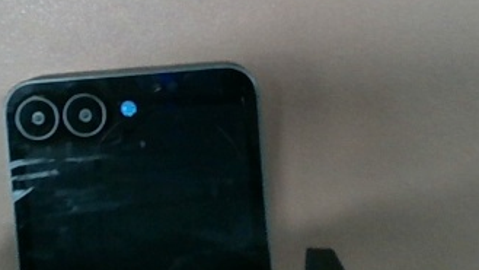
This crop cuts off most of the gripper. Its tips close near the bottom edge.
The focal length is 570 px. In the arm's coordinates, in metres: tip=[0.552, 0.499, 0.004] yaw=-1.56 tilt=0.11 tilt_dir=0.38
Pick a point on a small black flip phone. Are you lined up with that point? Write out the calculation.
Small black flip phone: at (141, 215)
Spot straight below the gripper: (144, 261)
Offset right in the picture ≈ 0.000 m
Offset up in the picture ≈ 0.015 m
Picture right, in the arm's axes = (cos(yaw), sin(yaw)) = (cos(-1.56), sin(-1.56)) = (0.011, -1.000)
Picture up, in the arm's axes = (-sin(yaw), cos(yaw)) = (1.000, 0.011)
Move = offset right × picture right + offset up × picture up = 0.000 × (0.011, -1.000) + 0.015 × (1.000, 0.011) = (0.015, 0.000) m
Goal = tip + move = (0.552, 0.499) + (0.015, 0.000) = (0.567, 0.499) m
Distance to move = √(0.015² + 0.000²) = 0.015 m
Lined up (within 0.02 m)? 0.015 < 0.02, so yes
